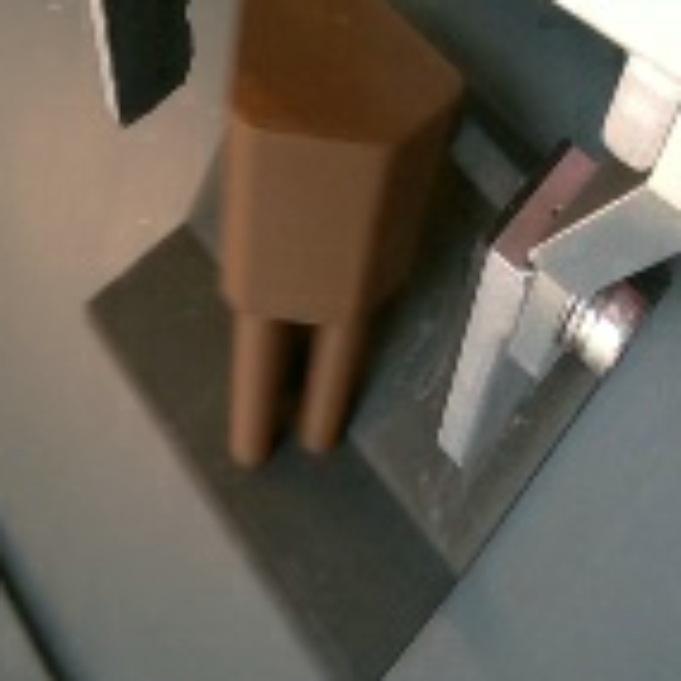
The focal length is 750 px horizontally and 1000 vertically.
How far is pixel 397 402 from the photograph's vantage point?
0.21m

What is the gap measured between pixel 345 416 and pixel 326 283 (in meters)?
0.06

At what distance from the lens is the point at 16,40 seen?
0.28m

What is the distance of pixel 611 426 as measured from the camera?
0.19 meters

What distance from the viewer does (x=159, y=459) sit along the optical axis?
26.0cm

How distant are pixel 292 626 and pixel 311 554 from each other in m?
0.01

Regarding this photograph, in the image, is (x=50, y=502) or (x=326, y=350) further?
(x=50, y=502)

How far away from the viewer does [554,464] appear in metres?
0.20

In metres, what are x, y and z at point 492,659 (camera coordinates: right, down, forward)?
(0.041, 0.066, 0.207)

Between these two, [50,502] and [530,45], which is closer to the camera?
[530,45]

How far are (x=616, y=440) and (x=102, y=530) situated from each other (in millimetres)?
184

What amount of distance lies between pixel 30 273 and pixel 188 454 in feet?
0.40

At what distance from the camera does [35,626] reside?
0.30 metres

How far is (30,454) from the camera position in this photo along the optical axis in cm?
29.3

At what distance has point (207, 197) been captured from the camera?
23.6 cm

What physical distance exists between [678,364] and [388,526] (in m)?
0.08

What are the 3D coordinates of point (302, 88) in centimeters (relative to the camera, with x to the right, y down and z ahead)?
(-0.7, -3.2, 12.8)

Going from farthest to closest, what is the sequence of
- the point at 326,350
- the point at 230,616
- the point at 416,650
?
the point at 230,616, the point at 416,650, the point at 326,350

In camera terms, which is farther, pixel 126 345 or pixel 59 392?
pixel 59 392

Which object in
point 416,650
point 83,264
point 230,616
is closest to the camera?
point 416,650

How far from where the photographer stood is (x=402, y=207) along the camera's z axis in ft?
0.46

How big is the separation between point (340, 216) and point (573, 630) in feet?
0.37

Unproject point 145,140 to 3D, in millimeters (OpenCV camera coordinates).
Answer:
(-68, -52, 255)
